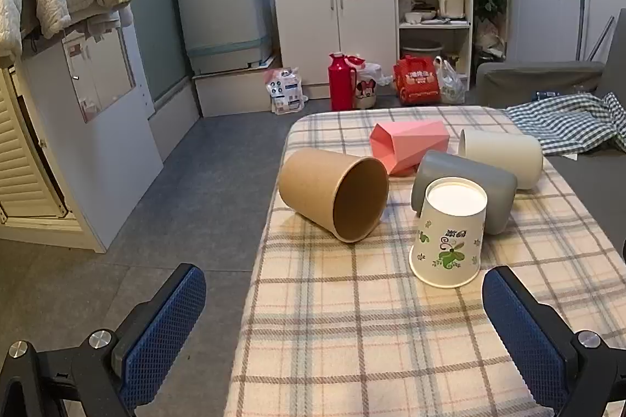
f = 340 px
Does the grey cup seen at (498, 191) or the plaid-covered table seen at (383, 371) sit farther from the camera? The grey cup
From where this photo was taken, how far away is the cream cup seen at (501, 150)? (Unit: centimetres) 36.8 centimetres
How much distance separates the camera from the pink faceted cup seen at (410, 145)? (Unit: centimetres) 42.5 centimetres
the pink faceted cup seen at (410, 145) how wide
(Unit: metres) 0.066 metres
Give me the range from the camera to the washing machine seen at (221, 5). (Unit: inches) 66.2 inches
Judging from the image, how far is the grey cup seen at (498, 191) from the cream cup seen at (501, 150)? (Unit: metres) 0.083 metres
